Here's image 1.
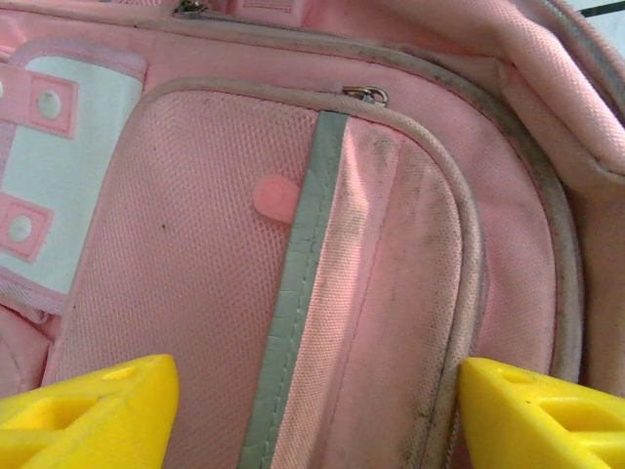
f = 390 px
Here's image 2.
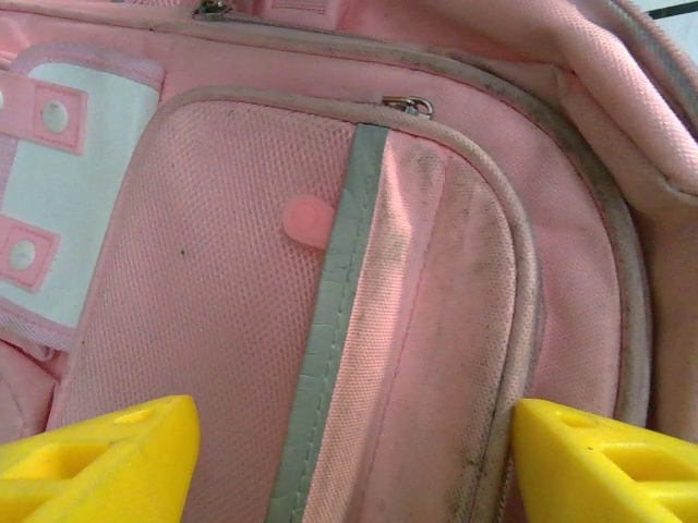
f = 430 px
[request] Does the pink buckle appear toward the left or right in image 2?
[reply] Left.
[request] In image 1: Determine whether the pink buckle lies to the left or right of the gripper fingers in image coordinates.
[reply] Left.
